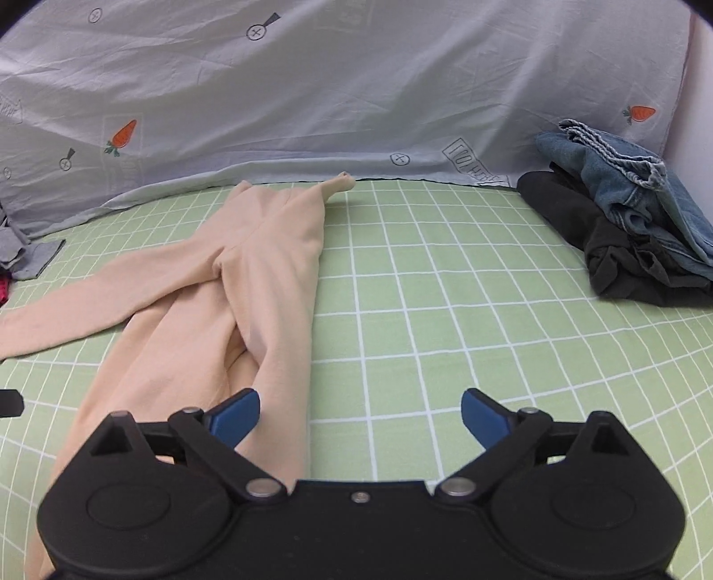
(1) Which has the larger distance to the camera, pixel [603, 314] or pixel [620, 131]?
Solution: Pixel [620, 131].
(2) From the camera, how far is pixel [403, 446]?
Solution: 19.9 cm.
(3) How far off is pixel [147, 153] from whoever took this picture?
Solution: 42.1 cm.
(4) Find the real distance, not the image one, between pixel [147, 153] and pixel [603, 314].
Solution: 67.7 cm.
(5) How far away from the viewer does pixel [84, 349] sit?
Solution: 24.2 cm.
